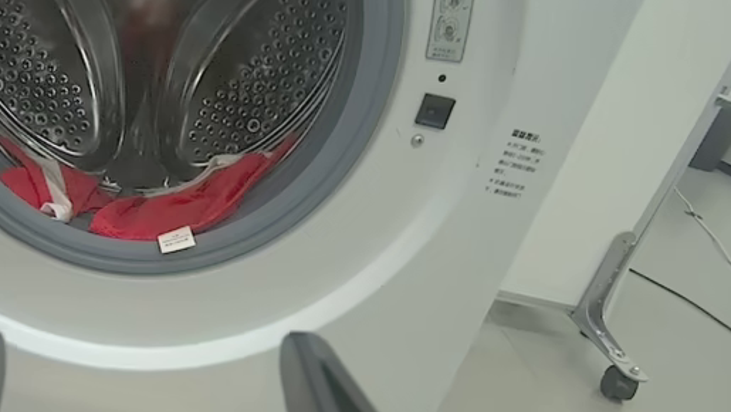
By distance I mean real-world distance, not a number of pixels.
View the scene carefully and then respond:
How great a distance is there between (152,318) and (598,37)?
326mm

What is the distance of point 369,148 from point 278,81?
29.1 cm

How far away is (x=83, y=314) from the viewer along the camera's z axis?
463mm

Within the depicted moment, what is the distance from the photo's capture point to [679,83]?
3.848 feet

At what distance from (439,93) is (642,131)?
81.8cm

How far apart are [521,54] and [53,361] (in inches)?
14.22

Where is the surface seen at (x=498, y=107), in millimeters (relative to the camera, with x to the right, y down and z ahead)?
(76, -57, 468)

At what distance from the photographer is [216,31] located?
0.72 meters

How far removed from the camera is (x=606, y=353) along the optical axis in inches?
49.24

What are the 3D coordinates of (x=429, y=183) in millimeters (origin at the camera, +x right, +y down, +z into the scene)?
(39, -12, 485)

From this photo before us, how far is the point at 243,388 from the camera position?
0.51m

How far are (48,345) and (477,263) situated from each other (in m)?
0.30

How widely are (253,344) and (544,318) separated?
3.148 ft

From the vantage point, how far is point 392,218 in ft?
1.60

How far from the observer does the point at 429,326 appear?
0.52m

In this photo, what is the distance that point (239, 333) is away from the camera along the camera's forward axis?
0.49m

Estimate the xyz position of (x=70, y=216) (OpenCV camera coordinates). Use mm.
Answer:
(-195, 6, 444)

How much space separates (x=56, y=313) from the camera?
0.46 metres
